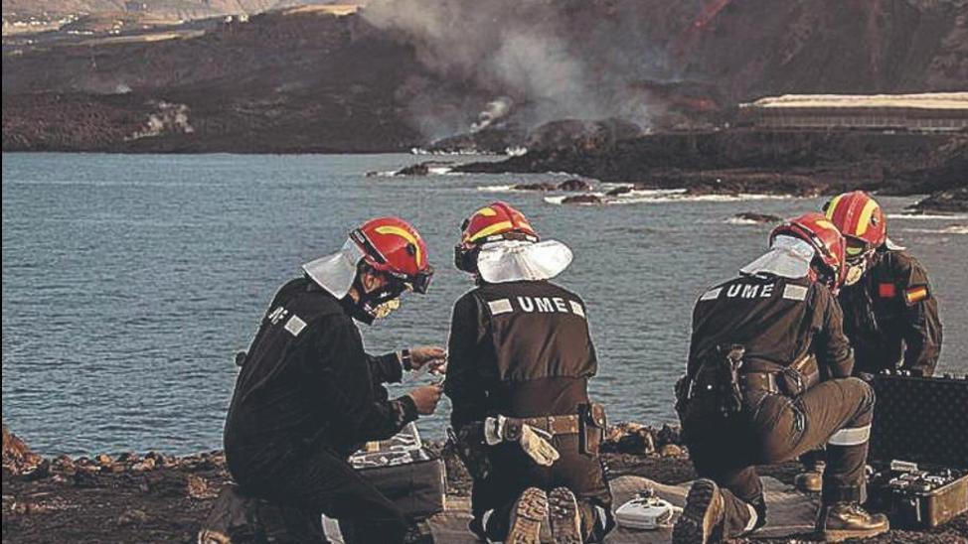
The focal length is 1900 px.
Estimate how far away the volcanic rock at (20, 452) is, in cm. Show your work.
Endpoints: (7, 425), (7, 473)
Physical size ≈ 29.4 cm
Size in pixels = 473 - 425 = 48 px
Distance = focal length × physical size / size in pixels = 1900 × 29.4 / 48 = 1163.8 cm
